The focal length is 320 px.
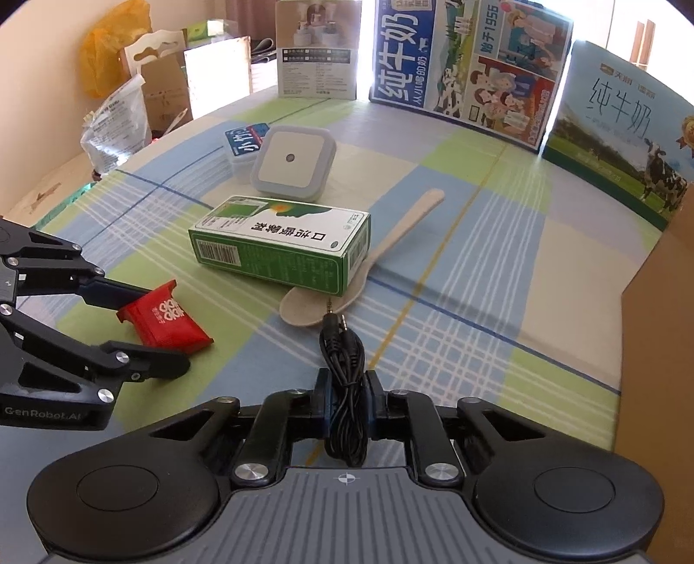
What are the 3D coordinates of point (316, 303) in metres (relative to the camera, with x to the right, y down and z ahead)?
(-0.016, 0.003, 0.200)

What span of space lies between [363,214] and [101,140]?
42.68 inches

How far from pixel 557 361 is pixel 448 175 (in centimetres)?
22.0

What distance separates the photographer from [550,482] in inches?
1.84

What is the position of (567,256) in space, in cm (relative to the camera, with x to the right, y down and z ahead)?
(20.7, -3.9, 24.8)

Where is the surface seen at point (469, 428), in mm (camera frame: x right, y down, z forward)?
(32, 33, 74)

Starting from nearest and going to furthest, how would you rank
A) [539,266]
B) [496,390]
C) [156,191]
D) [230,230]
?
[496,390] < [230,230] < [539,266] < [156,191]

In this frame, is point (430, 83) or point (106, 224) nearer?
point (106, 224)

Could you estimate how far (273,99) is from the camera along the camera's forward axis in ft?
1.53

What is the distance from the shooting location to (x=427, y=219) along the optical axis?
266 mm

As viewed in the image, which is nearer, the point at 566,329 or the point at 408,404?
the point at 408,404

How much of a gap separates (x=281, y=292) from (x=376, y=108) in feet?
1.25

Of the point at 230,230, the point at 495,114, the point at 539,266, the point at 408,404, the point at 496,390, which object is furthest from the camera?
the point at 495,114

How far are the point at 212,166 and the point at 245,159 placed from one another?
0.07 m

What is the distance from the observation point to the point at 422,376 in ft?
0.58

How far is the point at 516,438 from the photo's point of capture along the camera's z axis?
0.224ft

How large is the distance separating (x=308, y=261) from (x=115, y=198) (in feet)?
0.89

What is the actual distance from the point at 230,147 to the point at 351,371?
27.4 centimetres

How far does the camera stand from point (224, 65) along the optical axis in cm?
89.8

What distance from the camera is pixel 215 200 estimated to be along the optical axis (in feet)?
0.91

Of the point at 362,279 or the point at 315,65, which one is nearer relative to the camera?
the point at 362,279

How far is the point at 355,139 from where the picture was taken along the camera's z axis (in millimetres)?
365

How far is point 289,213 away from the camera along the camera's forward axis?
216mm
